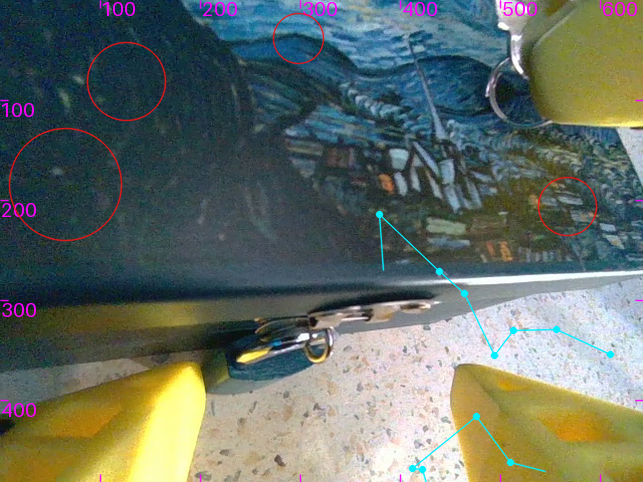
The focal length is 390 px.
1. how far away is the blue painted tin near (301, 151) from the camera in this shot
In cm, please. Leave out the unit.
4.9
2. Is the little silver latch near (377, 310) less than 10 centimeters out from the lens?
yes
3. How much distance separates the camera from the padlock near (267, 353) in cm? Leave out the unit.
7.6
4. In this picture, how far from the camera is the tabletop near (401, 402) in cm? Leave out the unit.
13.0
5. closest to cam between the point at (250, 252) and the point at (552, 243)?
point at (250, 252)
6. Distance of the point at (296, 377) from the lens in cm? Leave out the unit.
11.6
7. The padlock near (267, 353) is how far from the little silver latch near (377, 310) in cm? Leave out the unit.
2.8
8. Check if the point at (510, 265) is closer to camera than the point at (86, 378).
yes
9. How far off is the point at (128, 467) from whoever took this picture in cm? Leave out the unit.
6.1
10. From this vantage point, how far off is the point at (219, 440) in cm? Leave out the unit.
10.0
